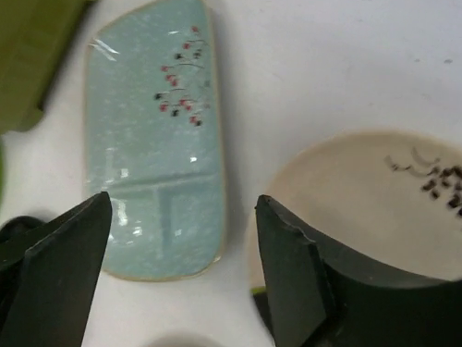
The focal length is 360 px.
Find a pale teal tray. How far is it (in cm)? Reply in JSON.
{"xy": [151, 120], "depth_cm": 30.5}
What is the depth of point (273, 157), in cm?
25.0
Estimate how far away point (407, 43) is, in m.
0.212
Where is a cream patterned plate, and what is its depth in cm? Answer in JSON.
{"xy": [372, 203], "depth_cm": 21.3}
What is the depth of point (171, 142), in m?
0.292
